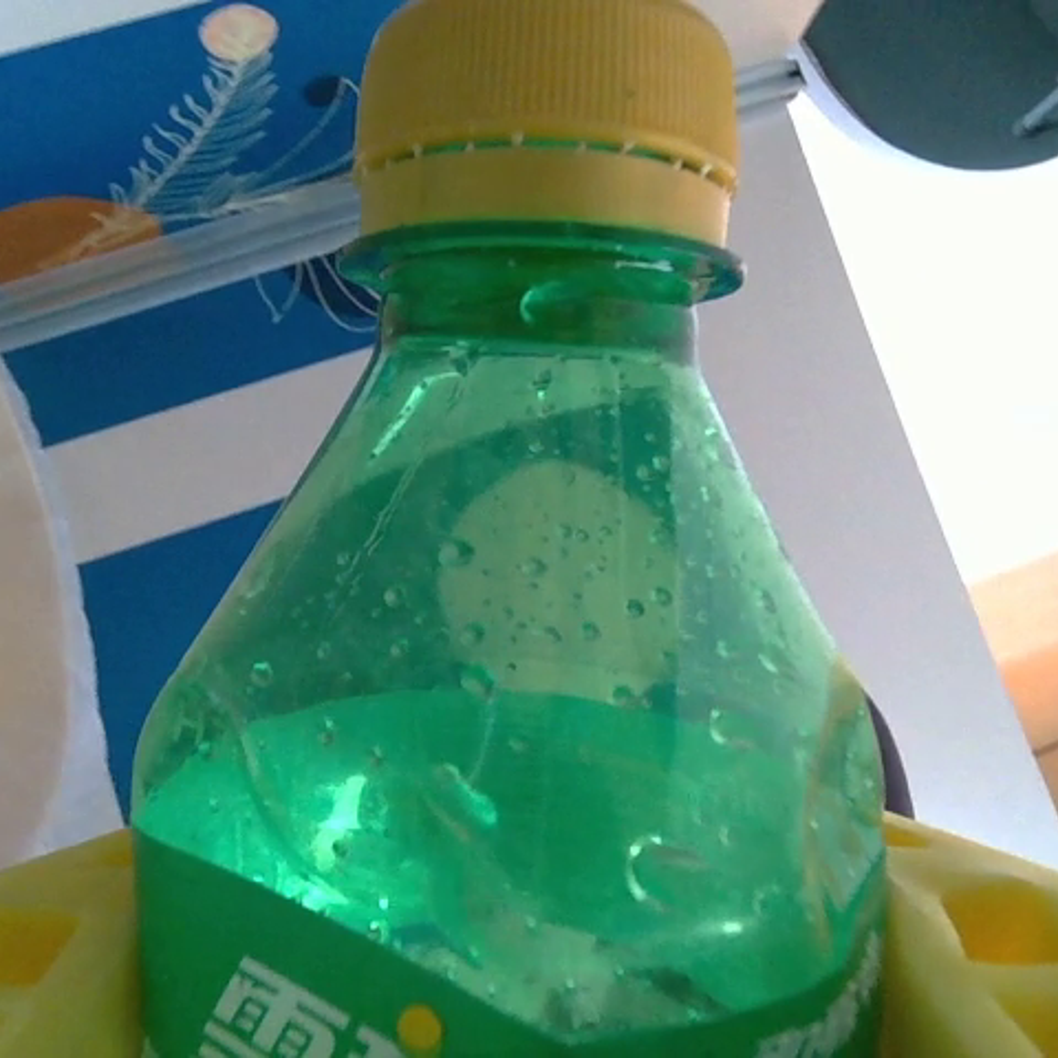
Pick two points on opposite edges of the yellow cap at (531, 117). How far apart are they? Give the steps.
True size ~ 3.4 cm
Edges: (359, 112), (734, 124)
Apparent size = sqrt((734 - 359)**2 + (124 - 112)**2) = 375 px
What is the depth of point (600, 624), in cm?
6.5
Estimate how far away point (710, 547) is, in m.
0.071
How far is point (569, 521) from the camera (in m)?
0.068
